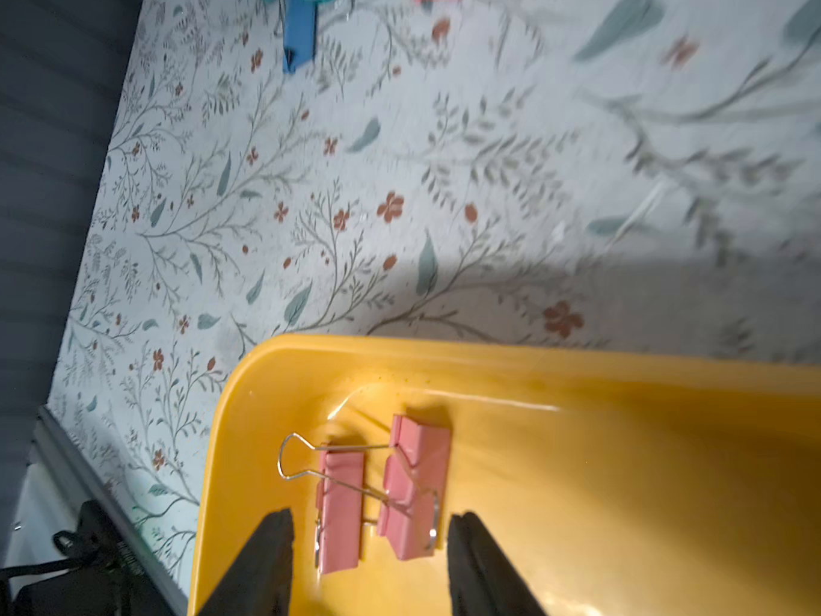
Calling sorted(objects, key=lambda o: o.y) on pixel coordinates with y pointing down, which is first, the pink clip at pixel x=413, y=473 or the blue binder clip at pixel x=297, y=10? the blue binder clip
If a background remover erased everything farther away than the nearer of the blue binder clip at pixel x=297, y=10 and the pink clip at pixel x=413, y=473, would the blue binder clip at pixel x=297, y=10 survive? no
